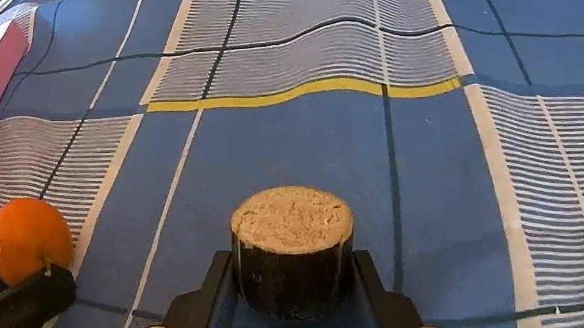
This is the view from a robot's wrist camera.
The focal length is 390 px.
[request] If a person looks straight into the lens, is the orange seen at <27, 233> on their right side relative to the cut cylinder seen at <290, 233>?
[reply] yes
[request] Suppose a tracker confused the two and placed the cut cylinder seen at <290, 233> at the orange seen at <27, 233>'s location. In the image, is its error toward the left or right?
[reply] left
